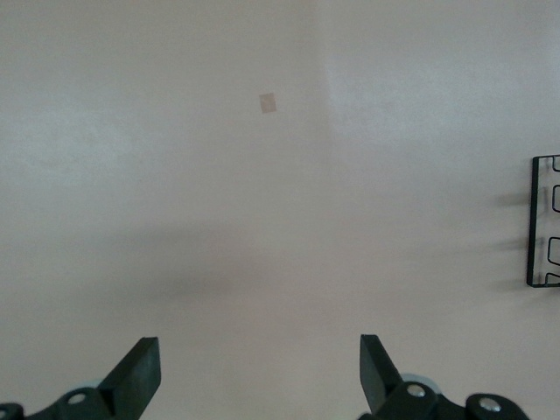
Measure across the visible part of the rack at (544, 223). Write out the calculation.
Physical size: about 22.7 cm
Edge pixels: (542, 156), (542, 287)
Size in the image = 287 - 156 = 131 px
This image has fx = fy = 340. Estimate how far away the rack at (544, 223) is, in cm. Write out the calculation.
Distance = focal length * physical size / size in the image = 340 * 22.7 / 131 = 58.9 cm
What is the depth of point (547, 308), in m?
0.597
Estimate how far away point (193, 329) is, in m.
0.617
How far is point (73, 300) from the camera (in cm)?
61.4
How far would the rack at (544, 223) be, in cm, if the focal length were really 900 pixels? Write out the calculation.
Distance = focal length * physical size / size in the image = 900 * 22.7 / 131 = 156.0 cm
